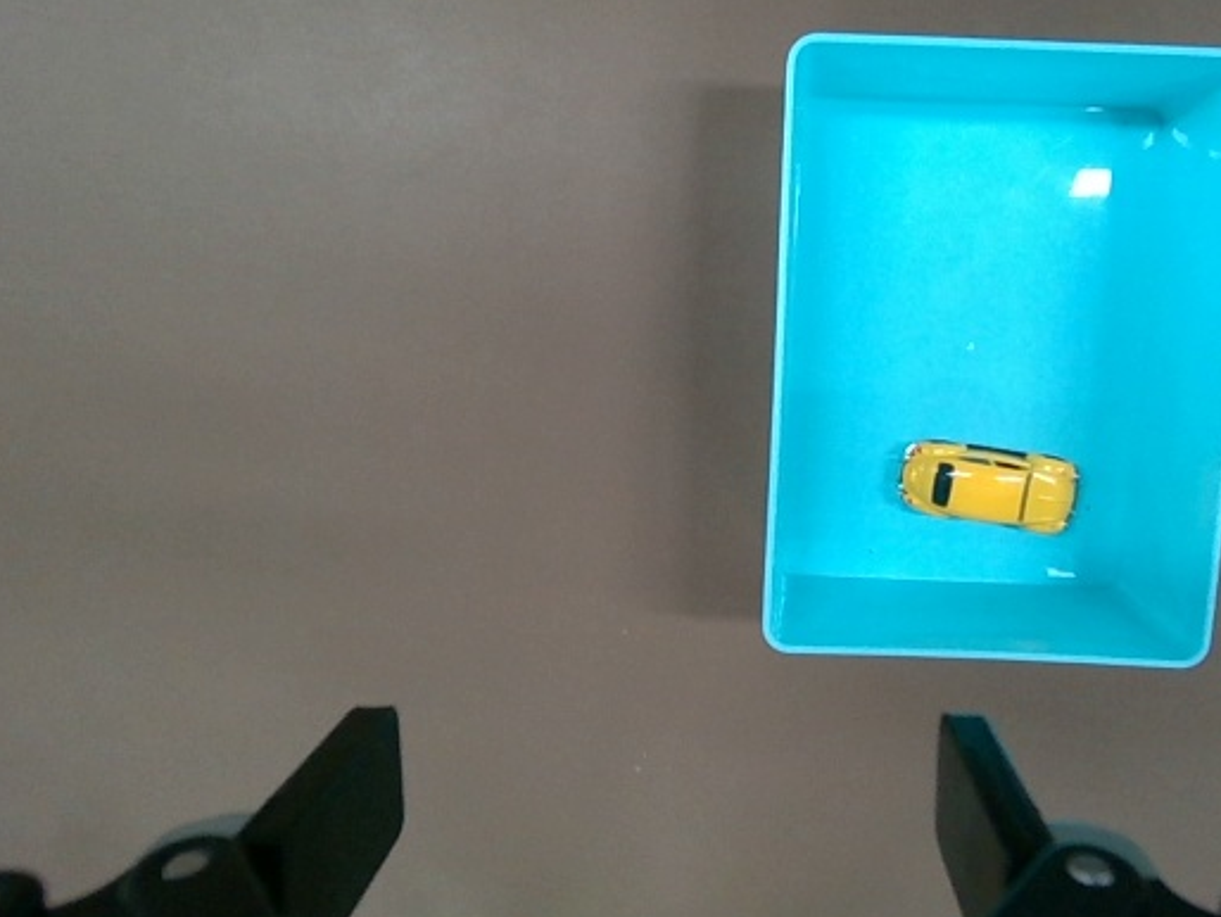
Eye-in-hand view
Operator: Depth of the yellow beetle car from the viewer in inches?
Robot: About 21.5 inches
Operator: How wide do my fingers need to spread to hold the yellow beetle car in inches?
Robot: About 1.7 inches
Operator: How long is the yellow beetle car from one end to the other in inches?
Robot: About 4.2 inches
